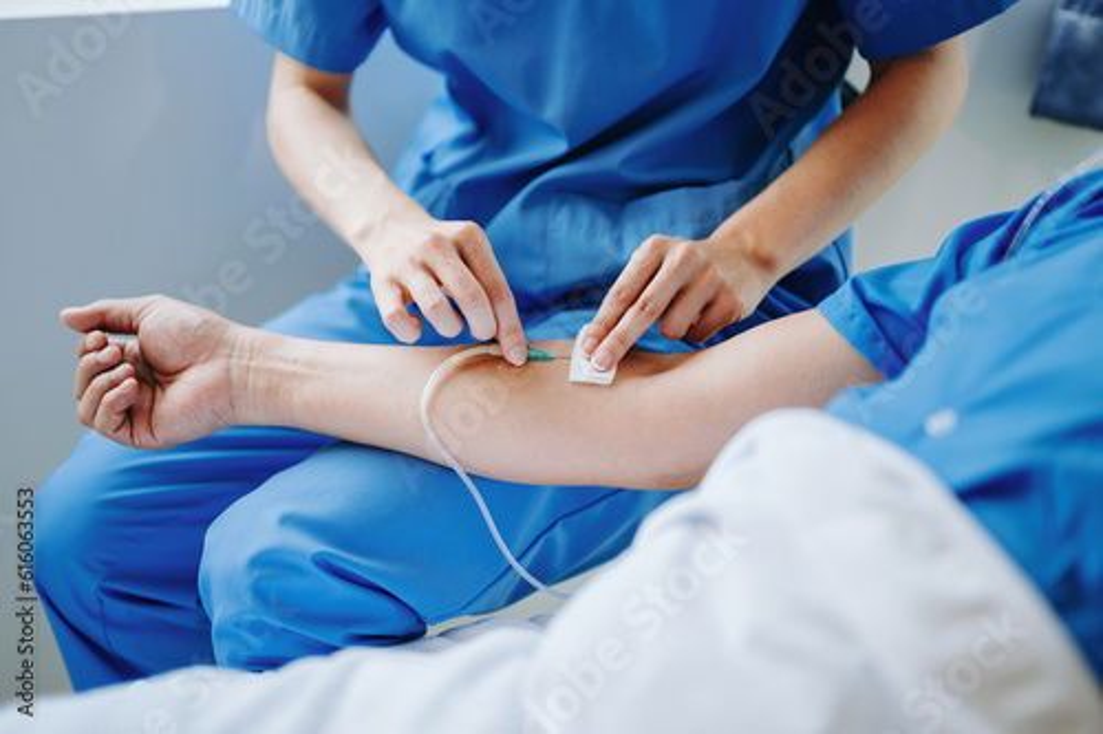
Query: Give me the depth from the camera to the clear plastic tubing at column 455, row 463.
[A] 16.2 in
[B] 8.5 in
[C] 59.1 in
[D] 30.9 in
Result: [D] 30.9 in
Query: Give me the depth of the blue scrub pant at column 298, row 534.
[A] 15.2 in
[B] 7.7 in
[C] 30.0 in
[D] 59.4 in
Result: [C] 30.0 in
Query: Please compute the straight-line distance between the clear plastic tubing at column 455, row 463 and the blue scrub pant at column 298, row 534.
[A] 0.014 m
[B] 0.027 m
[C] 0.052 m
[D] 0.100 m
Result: [D] 0.100 m
